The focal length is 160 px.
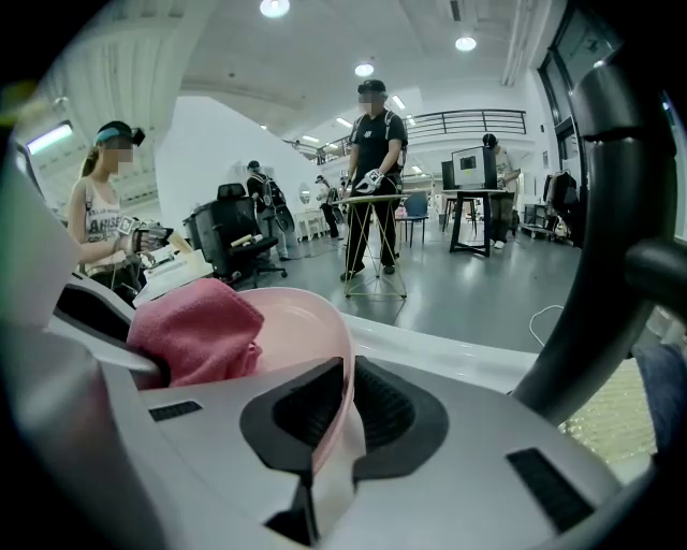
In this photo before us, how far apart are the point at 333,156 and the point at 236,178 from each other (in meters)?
4.656

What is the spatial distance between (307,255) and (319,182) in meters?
1.911

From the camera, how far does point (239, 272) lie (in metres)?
1.804

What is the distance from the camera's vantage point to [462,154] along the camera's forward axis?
138.8 cm

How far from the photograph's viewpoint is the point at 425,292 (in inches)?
44.85

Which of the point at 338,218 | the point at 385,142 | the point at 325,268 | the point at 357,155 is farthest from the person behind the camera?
the point at 338,218

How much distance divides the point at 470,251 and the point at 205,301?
2.472 metres

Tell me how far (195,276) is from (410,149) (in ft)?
21.144

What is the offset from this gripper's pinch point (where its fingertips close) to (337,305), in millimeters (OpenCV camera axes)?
(-63, 143, 1040)

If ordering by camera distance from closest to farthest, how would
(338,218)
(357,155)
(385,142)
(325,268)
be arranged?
(385,142), (357,155), (325,268), (338,218)

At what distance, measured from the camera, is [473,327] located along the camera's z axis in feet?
2.464

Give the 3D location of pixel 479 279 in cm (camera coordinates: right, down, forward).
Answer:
(113.7, 1.4, 118.3)

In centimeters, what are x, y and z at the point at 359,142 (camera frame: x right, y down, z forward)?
(10.2, -120.4, 119.5)

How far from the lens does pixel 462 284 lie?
116.8 centimetres

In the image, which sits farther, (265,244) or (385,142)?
(265,244)

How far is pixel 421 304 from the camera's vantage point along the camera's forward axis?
3.347 feet

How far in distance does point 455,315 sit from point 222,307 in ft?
3.571

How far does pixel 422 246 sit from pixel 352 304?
5.538 feet

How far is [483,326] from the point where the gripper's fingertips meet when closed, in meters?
1.017

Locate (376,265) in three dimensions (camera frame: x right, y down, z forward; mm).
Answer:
(312, -133, 1745)

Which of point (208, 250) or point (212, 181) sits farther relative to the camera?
point (212, 181)

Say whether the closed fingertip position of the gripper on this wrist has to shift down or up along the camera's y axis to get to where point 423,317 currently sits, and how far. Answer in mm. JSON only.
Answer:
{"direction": "down", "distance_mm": 181}

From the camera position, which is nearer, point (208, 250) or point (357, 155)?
point (357, 155)

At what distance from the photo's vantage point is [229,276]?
5.677ft

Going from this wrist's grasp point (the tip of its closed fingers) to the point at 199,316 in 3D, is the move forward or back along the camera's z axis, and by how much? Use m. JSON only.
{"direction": "back", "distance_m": 0.025}

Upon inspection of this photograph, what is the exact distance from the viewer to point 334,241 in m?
3.562

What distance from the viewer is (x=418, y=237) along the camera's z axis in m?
2.788
